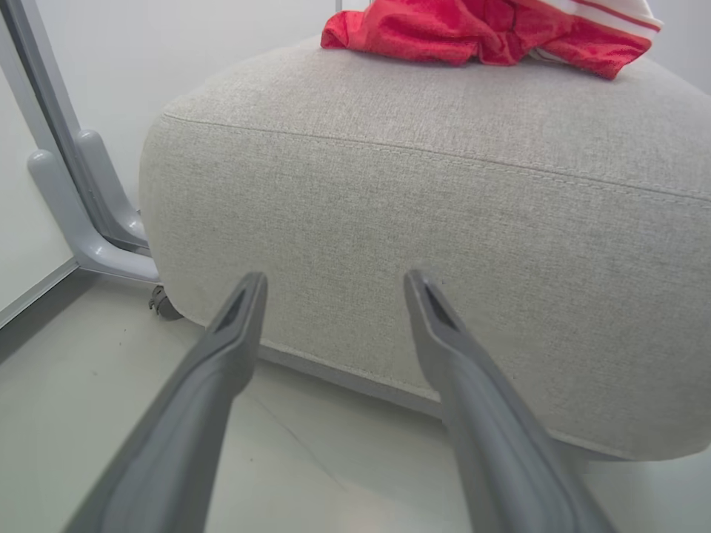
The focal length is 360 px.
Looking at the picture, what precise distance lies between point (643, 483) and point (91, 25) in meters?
0.90

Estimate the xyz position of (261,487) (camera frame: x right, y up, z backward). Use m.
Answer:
(-0.100, -0.236, -0.385)

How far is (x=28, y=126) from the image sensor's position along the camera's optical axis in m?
0.43

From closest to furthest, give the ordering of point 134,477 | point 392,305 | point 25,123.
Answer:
1. point 134,477
2. point 392,305
3. point 25,123

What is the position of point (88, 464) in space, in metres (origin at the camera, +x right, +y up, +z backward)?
(-0.298, -0.222, -0.390)

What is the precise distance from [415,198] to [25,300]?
1.843ft

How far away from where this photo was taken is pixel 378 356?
1.066 ft

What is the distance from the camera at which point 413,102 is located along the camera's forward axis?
260 mm

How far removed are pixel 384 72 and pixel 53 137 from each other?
0.48 m

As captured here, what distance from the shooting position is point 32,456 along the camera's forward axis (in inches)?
15.43

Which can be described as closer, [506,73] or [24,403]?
[506,73]

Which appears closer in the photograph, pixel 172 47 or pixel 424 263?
pixel 424 263

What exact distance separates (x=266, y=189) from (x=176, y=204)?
0.10 metres

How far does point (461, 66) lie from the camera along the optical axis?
11.68 inches

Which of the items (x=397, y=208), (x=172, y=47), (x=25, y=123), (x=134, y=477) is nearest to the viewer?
(x=134, y=477)

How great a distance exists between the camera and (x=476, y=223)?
232 mm

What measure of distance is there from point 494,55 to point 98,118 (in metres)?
0.56

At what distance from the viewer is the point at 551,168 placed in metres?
0.22

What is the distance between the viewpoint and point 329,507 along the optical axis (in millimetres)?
374

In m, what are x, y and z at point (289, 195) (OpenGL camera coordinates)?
(-0.048, 0.053, -0.266)

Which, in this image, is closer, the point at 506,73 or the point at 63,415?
the point at 506,73

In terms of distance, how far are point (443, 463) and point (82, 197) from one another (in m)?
0.63

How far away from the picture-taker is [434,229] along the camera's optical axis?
24.1 centimetres
